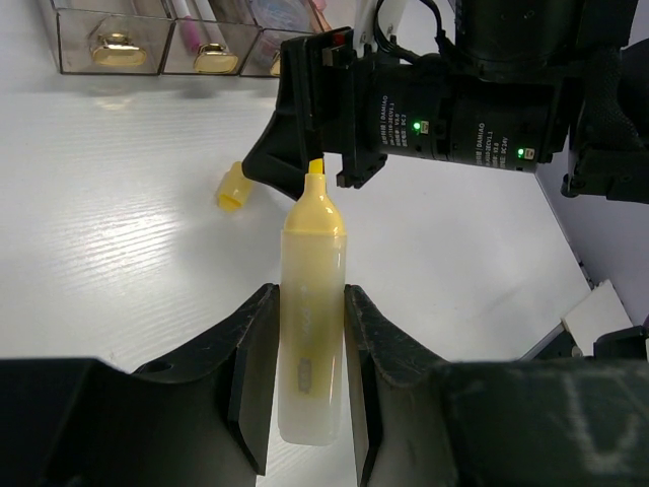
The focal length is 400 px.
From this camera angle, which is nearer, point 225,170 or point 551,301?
point 225,170

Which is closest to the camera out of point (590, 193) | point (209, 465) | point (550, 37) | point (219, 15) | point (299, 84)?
point (209, 465)

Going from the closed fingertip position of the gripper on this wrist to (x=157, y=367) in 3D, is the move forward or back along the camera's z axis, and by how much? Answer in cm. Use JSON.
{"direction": "back", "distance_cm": 7.6}

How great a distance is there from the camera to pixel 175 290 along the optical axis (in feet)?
1.009

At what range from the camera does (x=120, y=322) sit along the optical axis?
28.1cm

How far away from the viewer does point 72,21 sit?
0.274 metres

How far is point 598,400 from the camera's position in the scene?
0.031 metres

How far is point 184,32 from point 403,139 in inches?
8.39

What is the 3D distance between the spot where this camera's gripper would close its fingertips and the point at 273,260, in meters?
0.215

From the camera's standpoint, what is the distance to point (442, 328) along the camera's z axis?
445mm

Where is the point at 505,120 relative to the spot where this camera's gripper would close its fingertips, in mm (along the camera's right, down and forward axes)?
(97, -82, 52)

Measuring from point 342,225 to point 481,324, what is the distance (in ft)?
1.303

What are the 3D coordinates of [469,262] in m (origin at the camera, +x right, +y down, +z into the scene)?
(0.181, 0.017, 0.506)

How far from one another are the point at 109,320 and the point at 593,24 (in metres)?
0.322

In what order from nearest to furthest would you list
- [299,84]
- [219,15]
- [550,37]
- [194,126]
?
[550,37] < [299,84] < [194,126] < [219,15]

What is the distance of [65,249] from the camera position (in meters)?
0.277

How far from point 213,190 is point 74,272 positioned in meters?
0.128

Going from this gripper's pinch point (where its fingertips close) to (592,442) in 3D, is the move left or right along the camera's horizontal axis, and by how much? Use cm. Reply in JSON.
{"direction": "right", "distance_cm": 2.6}

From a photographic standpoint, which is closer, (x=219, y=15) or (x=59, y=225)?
(x=59, y=225)

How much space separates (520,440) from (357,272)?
0.377m

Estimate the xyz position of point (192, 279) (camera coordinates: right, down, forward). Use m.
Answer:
(-0.108, 0.024, 0.317)

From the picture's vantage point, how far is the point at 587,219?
2.214 ft

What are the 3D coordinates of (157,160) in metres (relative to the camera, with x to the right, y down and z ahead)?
(-0.143, -0.075, 0.333)

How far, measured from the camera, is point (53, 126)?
29.8cm

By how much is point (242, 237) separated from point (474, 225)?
32.9cm

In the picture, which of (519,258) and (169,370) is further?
(519,258)

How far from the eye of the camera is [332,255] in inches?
5.49
